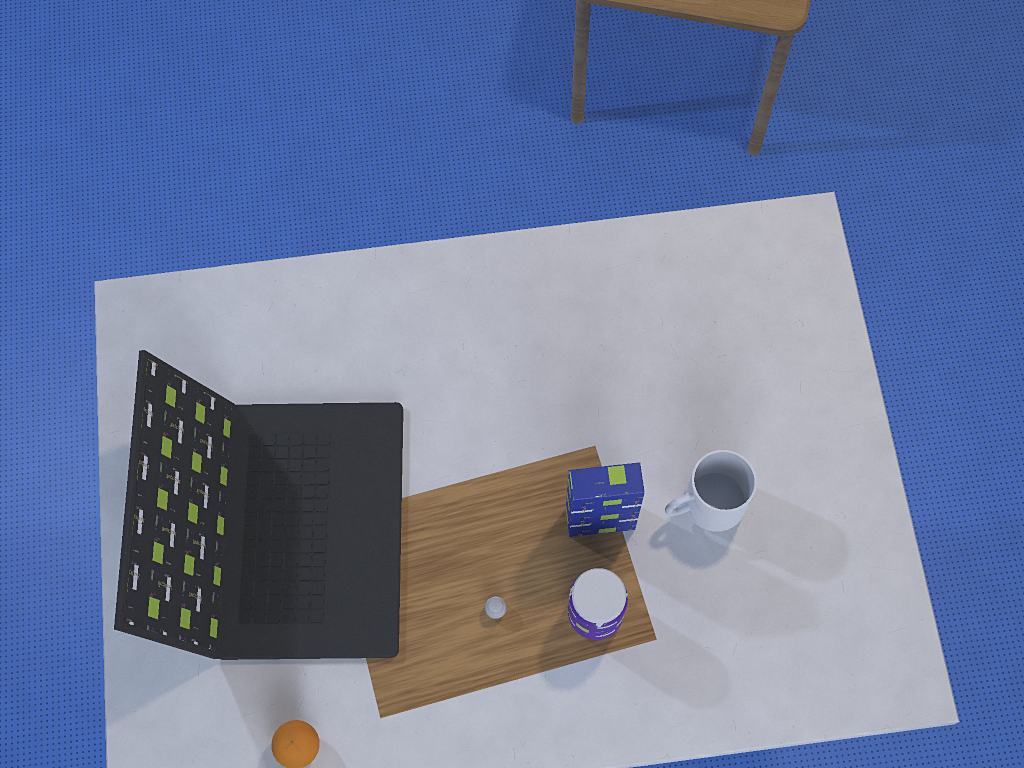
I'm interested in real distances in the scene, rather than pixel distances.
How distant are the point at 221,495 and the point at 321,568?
0.17 meters

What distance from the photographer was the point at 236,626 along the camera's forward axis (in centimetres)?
187.5

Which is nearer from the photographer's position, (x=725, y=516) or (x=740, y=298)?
(x=725, y=516)

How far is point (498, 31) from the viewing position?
3.13 meters

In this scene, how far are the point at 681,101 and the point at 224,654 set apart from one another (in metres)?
1.70

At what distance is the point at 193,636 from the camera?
5.945ft

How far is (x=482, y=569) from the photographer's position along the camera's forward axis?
6.265 feet

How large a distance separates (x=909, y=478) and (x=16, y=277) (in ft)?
6.04

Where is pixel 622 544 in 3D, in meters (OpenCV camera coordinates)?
(0.149, 0.216, 1.919)

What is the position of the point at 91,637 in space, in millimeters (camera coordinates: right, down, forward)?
(-786, 474, 2662)

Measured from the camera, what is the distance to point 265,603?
74.18 inches

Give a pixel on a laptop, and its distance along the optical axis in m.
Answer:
[260,524], 1.923 m

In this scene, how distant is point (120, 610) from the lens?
1679 mm

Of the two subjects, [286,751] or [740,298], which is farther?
[740,298]

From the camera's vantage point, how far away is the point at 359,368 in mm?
2016

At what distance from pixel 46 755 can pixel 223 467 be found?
3.191ft

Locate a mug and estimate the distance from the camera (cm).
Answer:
[718, 489], 194.0 cm

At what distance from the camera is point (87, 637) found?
2.66m
